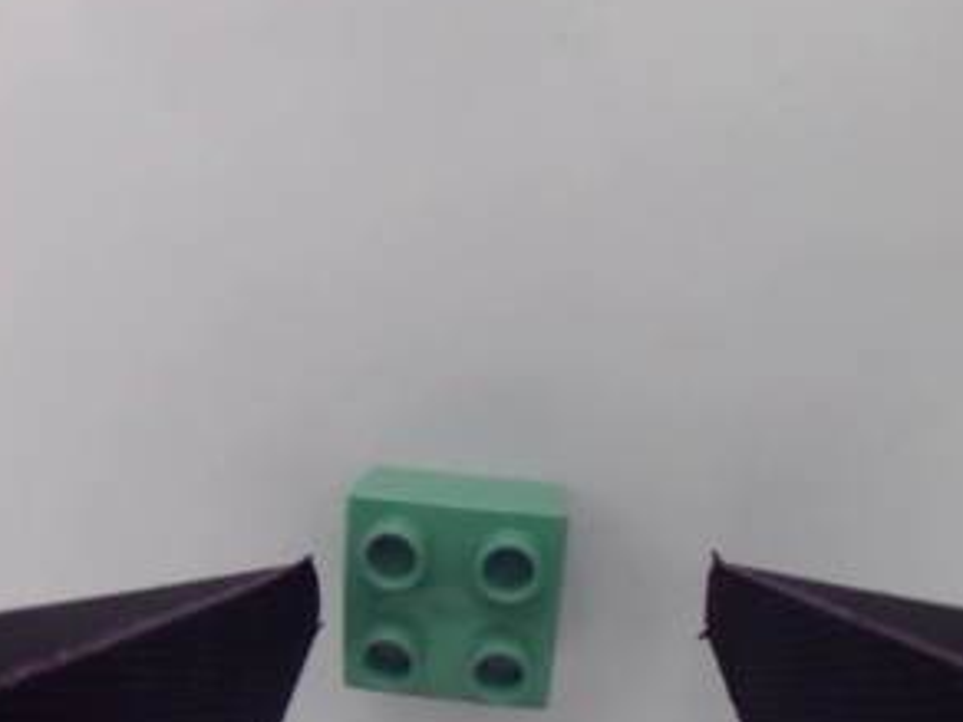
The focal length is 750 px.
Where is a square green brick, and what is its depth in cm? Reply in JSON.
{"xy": [456, 539], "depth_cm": 10.1}
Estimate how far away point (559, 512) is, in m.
0.102
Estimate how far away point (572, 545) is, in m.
0.121
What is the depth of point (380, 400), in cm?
12.0
